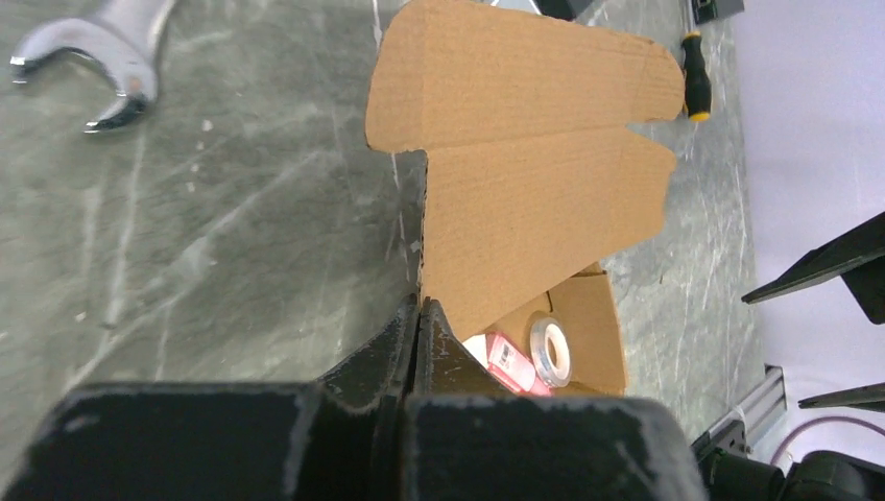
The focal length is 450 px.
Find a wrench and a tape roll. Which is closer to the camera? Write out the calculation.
Wrench: pixel (115, 36), depth ≈ 18.1 cm
Tape roll: pixel (548, 336), depth ≈ 32.0 cm
Depths: 18.1 < 32.0
Closer: wrench
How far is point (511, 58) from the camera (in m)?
0.16
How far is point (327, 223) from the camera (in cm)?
24.1
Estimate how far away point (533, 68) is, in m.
0.17
